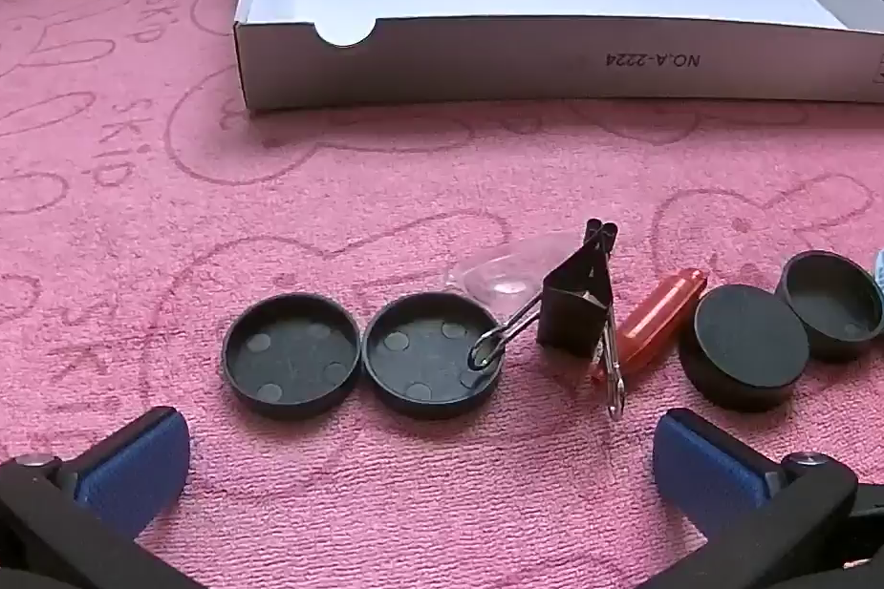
Swiping on a touchscreen showing this image from the black lid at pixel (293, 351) straight over to the binder clip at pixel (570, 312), would the swipe go left or right?
Options: left | right
Answer: right
Which direction should the binder clip be nudged, right or left, to bring it sideways toward the black lid in the picture?
Options: left | right
Answer: left
